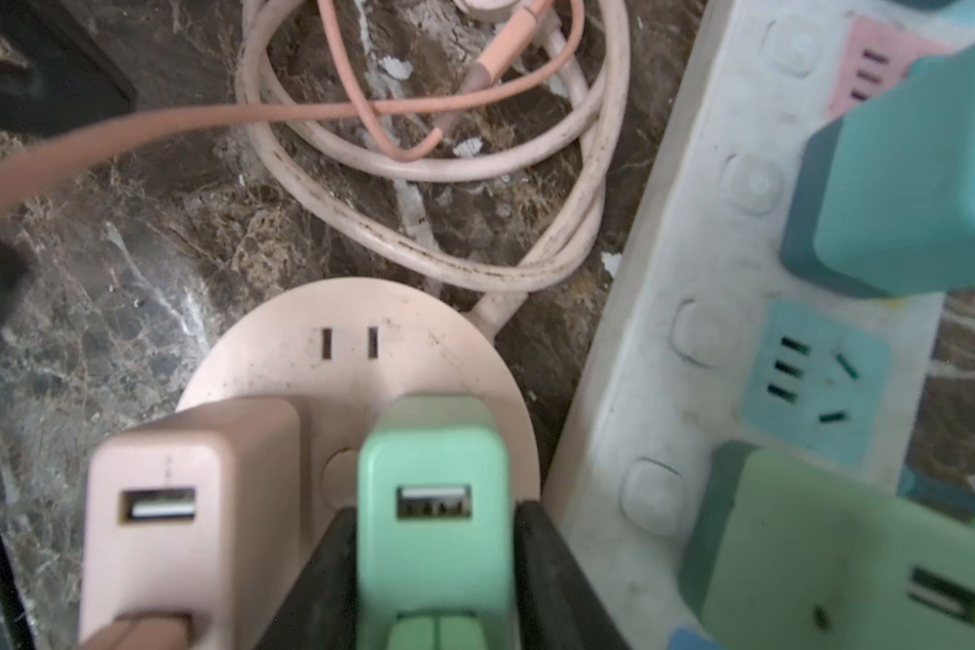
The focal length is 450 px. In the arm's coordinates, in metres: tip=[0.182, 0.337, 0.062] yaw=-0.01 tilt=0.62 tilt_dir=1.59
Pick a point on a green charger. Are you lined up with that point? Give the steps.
Green charger: at (434, 488)
Spot straight below the gripper: (434, 527)
Offset right in the image: about 0.001 m
Offset up in the image: about 0.013 m
Image right, in the arm's axes = (cos(yaw), sin(yaw)) = (cos(-0.01), sin(-0.01)) = (1.000, -0.010)
Image up, in the arm's axes = (-sin(yaw), cos(yaw)) = (0.010, 1.000)
Move = offset right * image right + offset up * image up = 0.001 * (1.000, -0.010) + 0.013 * (0.010, 1.000) = (0.001, 0.013) m
Goal = tip + move = (0.182, 0.337) + (0.001, 0.013) = (0.183, 0.350) m
Length of the move = sqrt(0.001^2 + 0.013^2) = 0.013 m
Lined up (within 0.02 m)? 0.013 < 0.02, so yes
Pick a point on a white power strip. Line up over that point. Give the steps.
White power strip: at (701, 282)
Spot straight below the gripper: (434, 527)
Offset right in the image: about 0.072 m
Offset up in the image: about 0.051 m
Image right, in the arm's axes = (cos(yaw), sin(yaw)) = (cos(-0.01), sin(-0.01)) = (1.000, -0.010)
Image up, in the arm's axes = (-sin(yaw), cos(yaw)) = (0.010, 1.000)
Move = offset right * image right + offset up * image up = 0.072 * (1.000, -0.010) + 0.051 * (0.010, 1.000) = (0.073, 0.050) m
Goal = tip + move = (0.182, 0.337) + (0.073, 0.050) = (0.255, 0.387) m
Length of the move = sqrt(0.073^2 + 0.050^2) = 0.088 m
Lined up before moving (within 0.02 m)? 0.088 >= 0.02, so no
